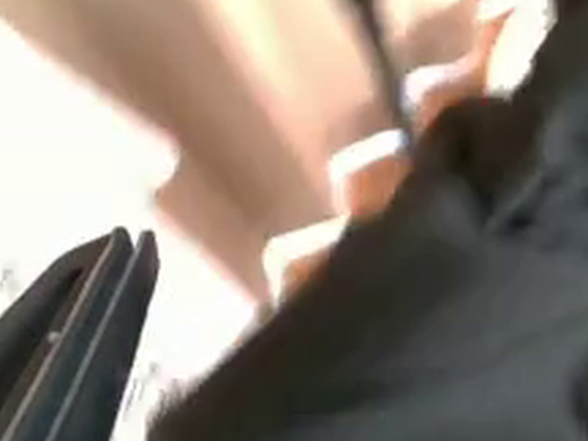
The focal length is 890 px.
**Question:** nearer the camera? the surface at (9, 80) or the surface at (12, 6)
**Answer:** the surface at (9, 80)

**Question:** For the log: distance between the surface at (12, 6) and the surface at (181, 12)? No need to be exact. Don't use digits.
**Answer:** eight inches

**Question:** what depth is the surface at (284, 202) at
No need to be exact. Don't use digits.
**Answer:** fifty-five inches

